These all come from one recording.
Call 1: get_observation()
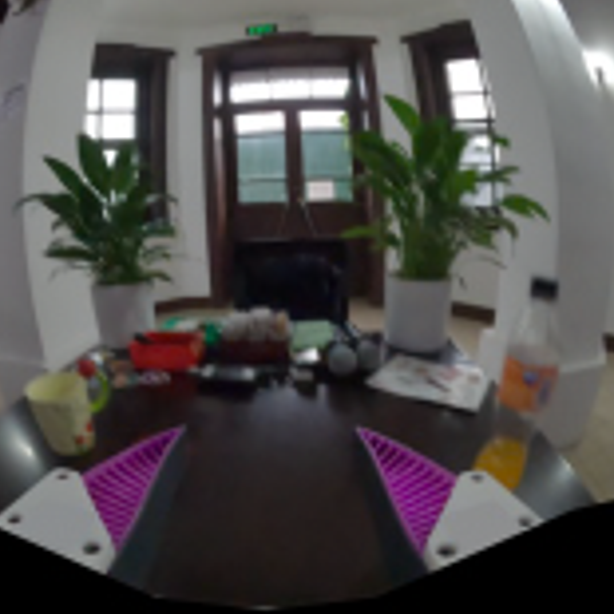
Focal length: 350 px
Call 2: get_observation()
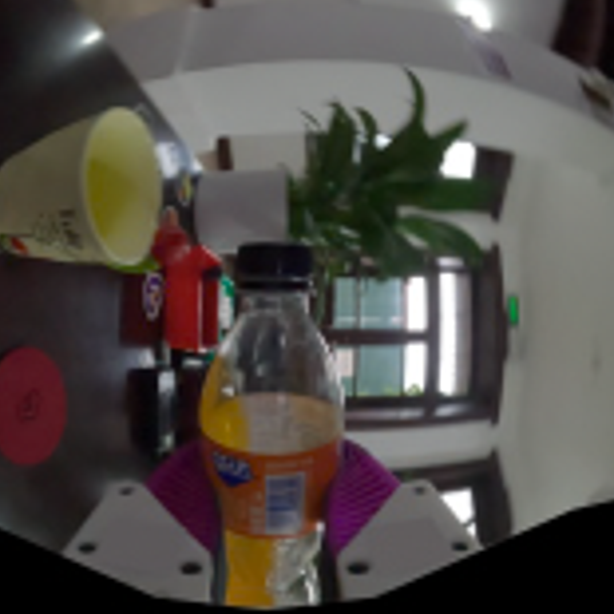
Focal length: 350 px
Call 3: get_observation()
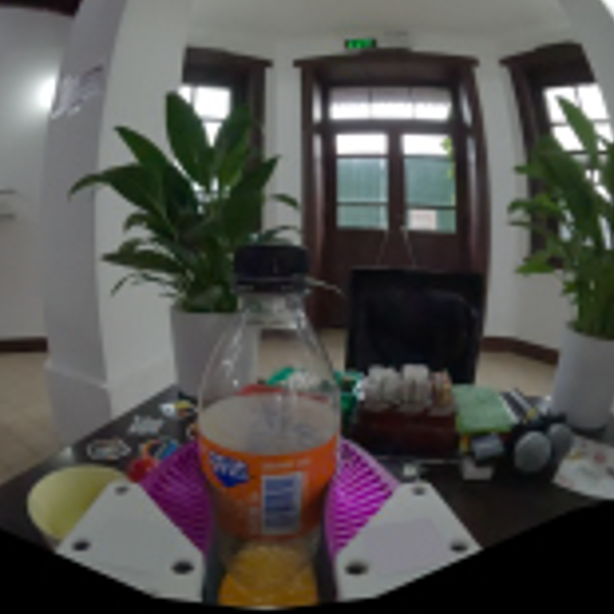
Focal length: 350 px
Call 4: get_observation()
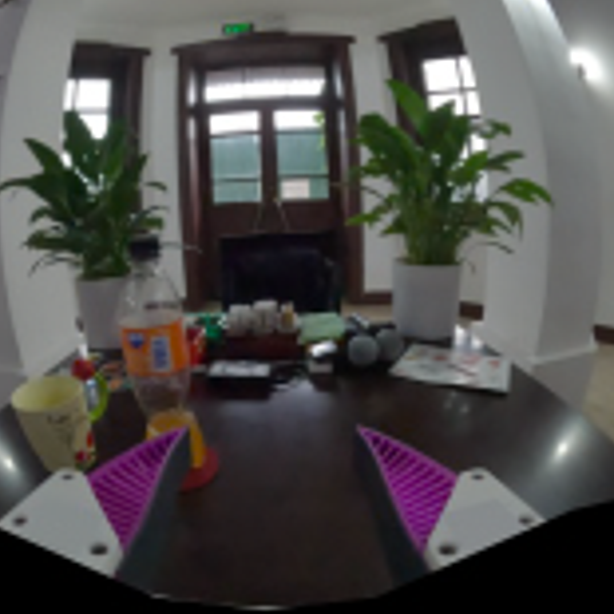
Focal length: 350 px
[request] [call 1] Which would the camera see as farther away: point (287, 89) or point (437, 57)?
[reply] Point (287, 89).
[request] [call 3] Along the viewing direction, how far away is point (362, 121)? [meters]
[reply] 3.78m.
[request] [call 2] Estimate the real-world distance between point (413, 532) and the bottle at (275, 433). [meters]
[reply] 0.05m.
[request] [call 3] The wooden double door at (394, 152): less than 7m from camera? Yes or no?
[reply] Yes.
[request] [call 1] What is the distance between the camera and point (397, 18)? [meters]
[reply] 2.90m.
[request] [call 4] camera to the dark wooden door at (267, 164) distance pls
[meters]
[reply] 4.06m.
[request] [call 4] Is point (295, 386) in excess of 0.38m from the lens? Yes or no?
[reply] Yes.
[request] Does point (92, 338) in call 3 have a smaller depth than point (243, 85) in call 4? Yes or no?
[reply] Yes.
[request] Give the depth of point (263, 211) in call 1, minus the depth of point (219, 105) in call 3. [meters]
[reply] 0.83m.
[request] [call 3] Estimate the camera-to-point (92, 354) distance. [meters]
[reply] 1.33m.
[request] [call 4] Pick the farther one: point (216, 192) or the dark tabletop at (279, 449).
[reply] Point (216, 192).
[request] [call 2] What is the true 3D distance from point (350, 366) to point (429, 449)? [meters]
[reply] 1.47m.
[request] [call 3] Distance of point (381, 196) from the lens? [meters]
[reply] 3.98m.
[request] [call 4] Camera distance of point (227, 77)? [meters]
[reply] 3.60m.
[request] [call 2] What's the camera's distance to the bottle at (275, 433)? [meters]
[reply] 0.10m.
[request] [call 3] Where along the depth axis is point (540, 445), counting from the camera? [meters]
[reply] 0.34m.
